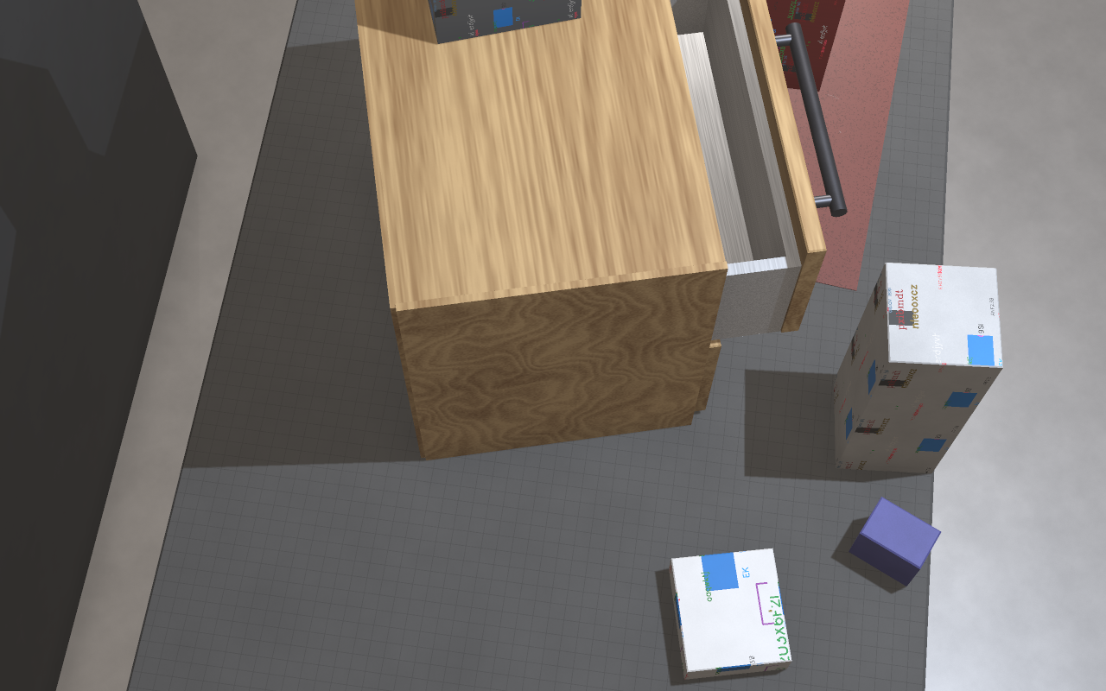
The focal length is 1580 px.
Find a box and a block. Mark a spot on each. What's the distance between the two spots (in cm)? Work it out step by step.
Box: pixel (917, 366), depth ~ 99.8 cm
Block: pixel (894, 542), depth ~ 110.5 cm
Offset in the image plane ~ 12.4 cm
Depth offset = 110.5 - 99.8 = 10.7 cm
Total distance = sqrt(offset in the image plane**2 + depth offset**2) = sqrt(12.4**2 + 10.7**2) = 16.4 cm
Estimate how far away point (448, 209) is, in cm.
96.8
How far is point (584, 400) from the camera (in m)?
1.113
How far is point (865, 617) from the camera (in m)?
1.131
